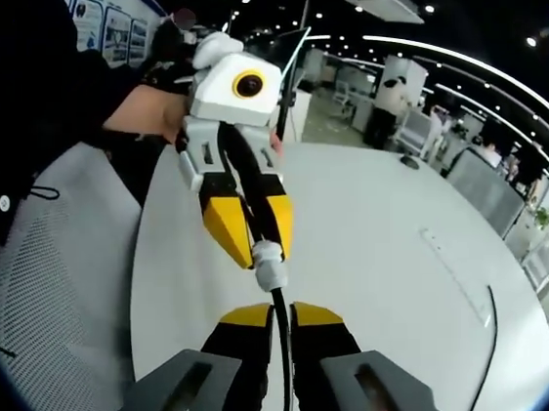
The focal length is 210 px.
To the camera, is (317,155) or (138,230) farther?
(317,155)

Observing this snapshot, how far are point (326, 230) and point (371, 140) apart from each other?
3.31m

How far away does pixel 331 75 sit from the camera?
4574 millimetres

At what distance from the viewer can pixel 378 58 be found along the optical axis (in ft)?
13.39

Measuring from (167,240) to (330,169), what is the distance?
1.484ft

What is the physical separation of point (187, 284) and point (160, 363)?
0.11m

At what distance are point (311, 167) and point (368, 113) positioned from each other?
357.2 cm

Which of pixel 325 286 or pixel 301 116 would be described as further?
pixel 301 116

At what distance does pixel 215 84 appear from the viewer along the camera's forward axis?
160mm

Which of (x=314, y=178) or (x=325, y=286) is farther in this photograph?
(x=314, y=178)

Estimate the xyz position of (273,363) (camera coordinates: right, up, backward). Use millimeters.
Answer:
(-1, -174, -179)

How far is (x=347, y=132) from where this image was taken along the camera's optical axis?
11.377ft

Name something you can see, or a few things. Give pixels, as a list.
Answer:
- cable gland (267, 259)

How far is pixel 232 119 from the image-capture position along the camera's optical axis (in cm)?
19.5

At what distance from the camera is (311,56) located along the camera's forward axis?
440.7cm

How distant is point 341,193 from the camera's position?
1.543ft

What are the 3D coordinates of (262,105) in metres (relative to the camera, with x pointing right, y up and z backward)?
(-0.012, 0.101, -0.193)

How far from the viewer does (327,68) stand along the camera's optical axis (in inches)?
177.88
